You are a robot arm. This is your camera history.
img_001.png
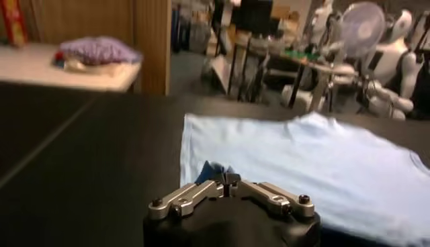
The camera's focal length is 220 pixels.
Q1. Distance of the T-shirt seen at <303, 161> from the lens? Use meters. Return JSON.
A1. {"value_m": 0.455}

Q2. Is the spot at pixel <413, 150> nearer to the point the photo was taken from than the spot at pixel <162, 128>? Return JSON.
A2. {"value": false}

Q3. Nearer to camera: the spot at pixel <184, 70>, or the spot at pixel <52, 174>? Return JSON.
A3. {"value": "spot at pixel <52, 174>"}

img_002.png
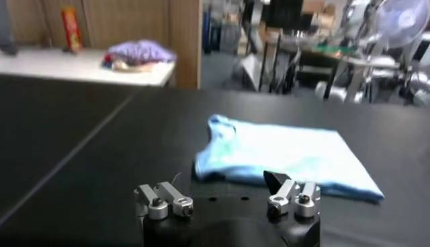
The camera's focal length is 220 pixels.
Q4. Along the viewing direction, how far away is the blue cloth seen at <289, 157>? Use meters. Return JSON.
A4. {"value_m": 0.402}

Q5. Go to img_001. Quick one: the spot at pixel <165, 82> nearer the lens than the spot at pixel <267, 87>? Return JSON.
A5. {"value": true}

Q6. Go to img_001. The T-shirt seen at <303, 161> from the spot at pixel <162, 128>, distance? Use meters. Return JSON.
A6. {"value_m": 0.309}

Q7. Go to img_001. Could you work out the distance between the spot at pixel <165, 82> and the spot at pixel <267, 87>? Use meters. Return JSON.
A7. {"value_m": 3.158}

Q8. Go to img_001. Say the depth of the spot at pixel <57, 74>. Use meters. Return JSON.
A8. {"value_m": 0.709}

